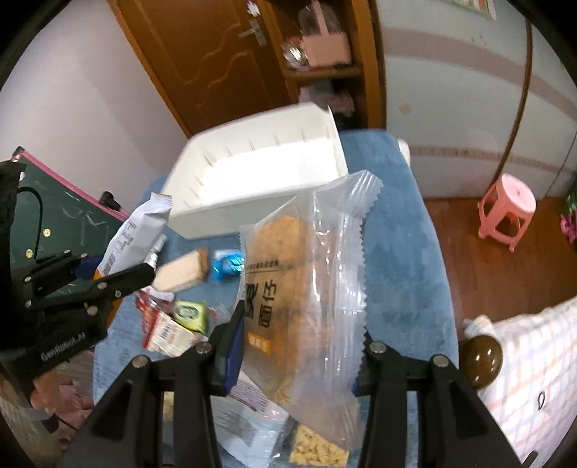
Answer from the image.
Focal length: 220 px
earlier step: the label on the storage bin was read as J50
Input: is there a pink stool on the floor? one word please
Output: yes
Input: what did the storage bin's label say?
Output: it said J50
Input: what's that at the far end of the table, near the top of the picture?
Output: it's an open white box.
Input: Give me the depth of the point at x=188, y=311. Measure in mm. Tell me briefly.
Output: 292 millimeters.
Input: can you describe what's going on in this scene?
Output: a black gripper is holding a clear plastic package with something orange-brown inside, over a table with a blue cloth. an open white box sits at the far end of the table, and assorted snack-like packets are scattered on the left and near side. there's a wooden cabinet behind the table and a small pink stool on the wooden floor to the right.
